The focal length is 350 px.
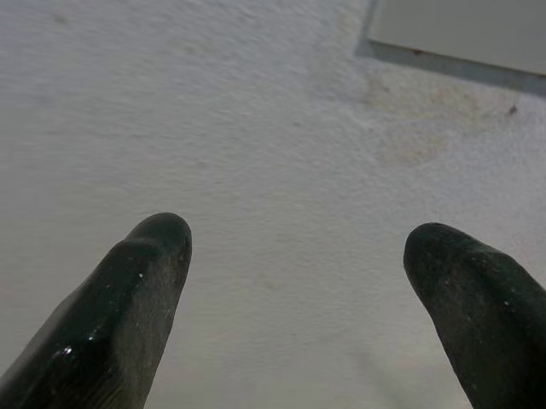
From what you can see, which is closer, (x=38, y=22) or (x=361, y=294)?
(x=38, y=22)

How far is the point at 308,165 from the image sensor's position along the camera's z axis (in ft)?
0.570

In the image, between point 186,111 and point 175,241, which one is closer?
point 175,241

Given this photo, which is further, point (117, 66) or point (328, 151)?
point (328, 151)

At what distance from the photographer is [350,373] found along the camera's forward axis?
31.4 cm

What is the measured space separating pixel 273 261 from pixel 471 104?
13.4 centimetres

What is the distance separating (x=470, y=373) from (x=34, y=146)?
171 mm

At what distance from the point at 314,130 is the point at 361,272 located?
11.2cm

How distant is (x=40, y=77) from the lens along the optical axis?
0.424 ft

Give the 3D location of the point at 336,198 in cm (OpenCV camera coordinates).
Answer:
(3.1, -0.2, 18.9)

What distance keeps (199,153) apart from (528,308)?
0.134m

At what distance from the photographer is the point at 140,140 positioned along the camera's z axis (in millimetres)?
150

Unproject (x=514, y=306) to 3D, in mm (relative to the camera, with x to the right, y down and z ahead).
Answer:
(42, 19, 62)

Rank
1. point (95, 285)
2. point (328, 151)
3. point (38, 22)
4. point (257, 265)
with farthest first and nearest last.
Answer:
point (257, 265), point (328, 151), point (38, 22), point (95, 285)

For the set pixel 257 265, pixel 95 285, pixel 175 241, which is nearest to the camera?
pixel 95 285

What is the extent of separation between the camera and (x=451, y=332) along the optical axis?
0.267ft

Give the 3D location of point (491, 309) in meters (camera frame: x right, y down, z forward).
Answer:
(0.041, 0.021, 0.066)

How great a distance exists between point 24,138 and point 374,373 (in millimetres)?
324

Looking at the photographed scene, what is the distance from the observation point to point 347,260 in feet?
0.726

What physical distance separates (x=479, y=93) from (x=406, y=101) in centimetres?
3.7

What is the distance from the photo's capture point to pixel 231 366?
272 mm

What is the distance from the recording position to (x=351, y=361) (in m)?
0.301

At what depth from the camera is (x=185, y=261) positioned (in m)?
0.099
